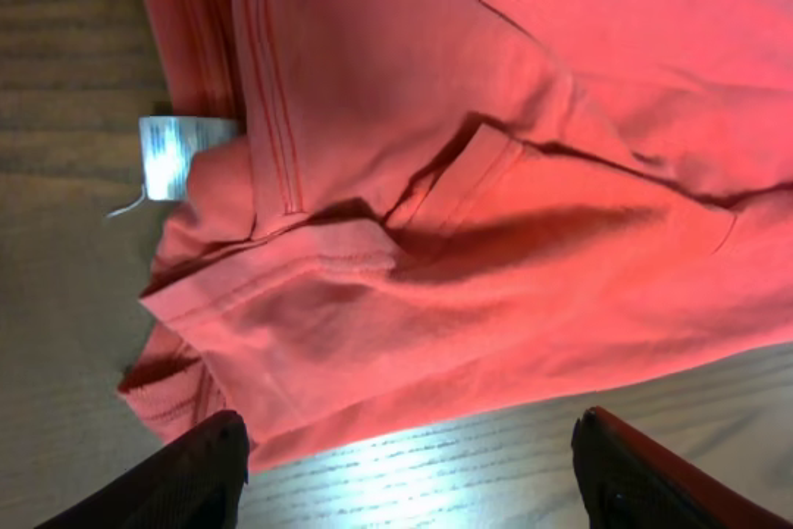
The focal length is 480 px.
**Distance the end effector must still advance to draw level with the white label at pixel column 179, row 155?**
Close to 10.9 cm.

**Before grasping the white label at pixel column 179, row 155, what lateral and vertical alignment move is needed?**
8.7 cm left and 3.0 cm up to line up with the white label at pixel column 179, row 155.

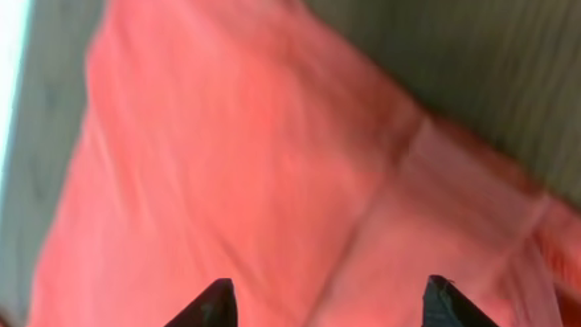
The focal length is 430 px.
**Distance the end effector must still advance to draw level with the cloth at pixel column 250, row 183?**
Close to 12.5 cm.

